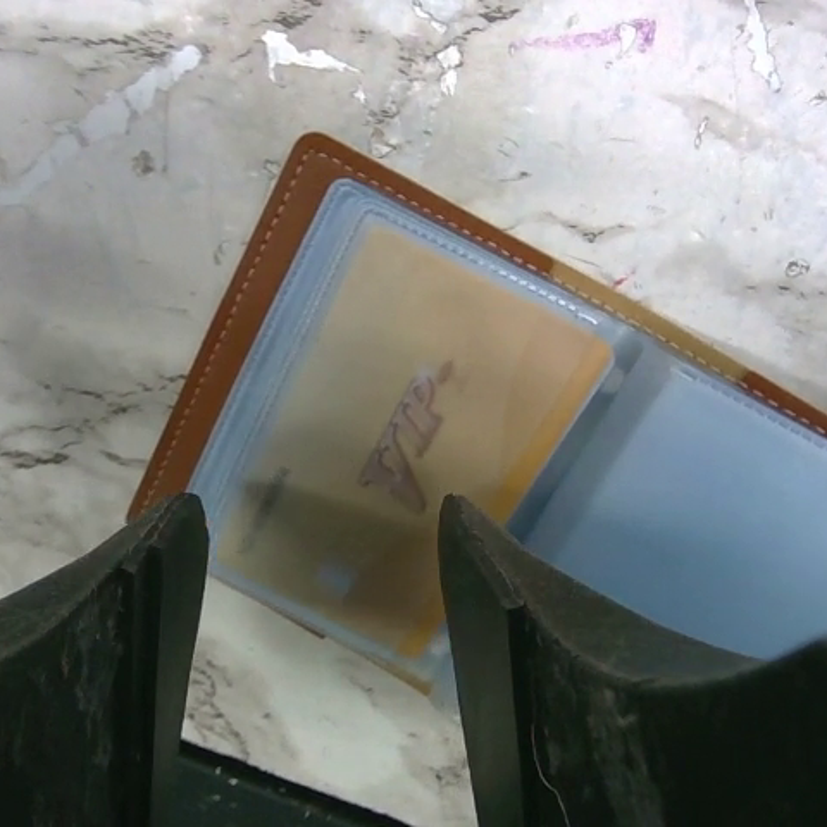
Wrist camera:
(1) remaining end effector advance to the pale VIP card near <450, 371>?
Solution: 2.8 centimetres.
(2) State the lateral offset of the pale VIP card near <450, 371> with respect to the gripper tips.
Solution: 2.7 centimetres to the right.
